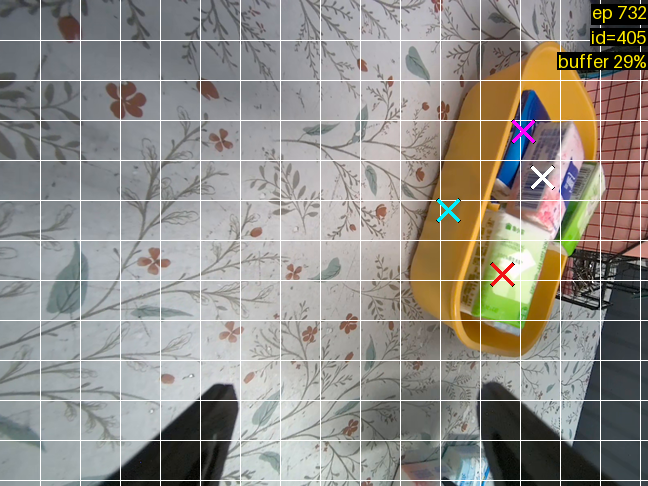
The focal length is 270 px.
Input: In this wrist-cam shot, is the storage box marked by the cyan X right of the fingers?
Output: yes
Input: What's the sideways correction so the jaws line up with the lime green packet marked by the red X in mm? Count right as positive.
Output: 104
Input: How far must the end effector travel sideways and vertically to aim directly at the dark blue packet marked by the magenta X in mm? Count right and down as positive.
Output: 136, -65
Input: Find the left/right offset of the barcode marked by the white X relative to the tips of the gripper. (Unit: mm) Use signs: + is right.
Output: 142
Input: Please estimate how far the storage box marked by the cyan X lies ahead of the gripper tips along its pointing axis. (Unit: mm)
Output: 150
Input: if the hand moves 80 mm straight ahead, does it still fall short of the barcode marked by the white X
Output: yes
